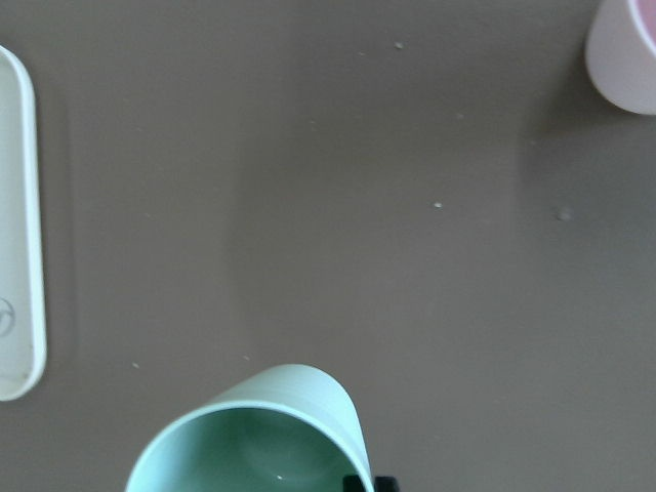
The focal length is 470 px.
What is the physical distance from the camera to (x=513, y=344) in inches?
9.33

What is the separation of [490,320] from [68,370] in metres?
0.258

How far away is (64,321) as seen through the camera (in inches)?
11.71

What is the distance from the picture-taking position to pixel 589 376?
230mm

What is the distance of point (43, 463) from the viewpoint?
312mm

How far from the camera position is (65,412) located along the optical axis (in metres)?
0.304

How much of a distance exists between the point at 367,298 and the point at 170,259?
11.7 centimetres

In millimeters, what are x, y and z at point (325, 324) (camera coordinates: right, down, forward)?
(-2, 44, 258)

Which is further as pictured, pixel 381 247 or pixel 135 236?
pixel 135 236

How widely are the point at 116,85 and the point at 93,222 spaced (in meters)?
0.082

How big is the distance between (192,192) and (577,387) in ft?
0.742

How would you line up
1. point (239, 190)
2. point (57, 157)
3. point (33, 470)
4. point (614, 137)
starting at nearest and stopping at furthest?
point (614, 137) → point (239, 190) → point (57, 157) → point (33, 470)

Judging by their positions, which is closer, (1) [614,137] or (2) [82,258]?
(1) [614,137]

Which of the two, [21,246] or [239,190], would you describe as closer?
[239,190]

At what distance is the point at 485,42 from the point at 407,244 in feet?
0.343

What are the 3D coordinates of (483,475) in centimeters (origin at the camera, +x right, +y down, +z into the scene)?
(8.0, 12.0, 24.6)

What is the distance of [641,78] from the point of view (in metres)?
0.173

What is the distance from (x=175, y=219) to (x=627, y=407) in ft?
0.834

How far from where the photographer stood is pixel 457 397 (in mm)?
246

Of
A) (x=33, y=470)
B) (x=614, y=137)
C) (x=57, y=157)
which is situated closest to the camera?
(x=614, y=137)

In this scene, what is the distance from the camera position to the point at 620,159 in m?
0.219

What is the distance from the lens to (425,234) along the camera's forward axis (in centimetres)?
24.2

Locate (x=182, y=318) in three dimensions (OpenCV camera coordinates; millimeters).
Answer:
(-86, 43, 278)
